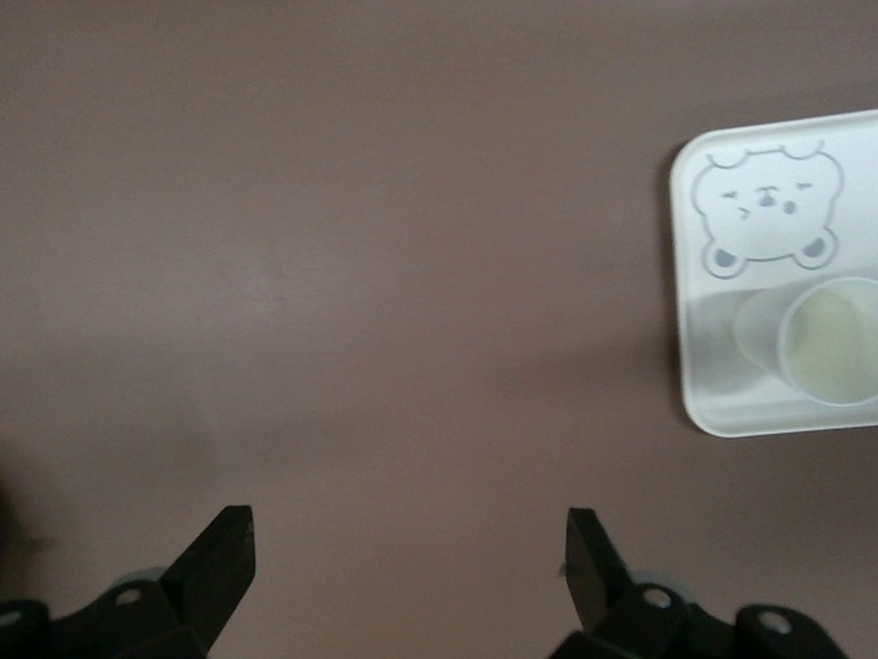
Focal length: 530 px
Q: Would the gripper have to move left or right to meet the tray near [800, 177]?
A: right
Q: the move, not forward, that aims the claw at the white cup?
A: right by 27.8cm; up by 4.5cm
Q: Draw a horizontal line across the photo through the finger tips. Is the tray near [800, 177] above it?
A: yes
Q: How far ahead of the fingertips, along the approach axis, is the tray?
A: about 22.4cm
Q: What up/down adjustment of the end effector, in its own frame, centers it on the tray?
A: up by 15.5cm
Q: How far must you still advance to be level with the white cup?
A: about 22.6cm
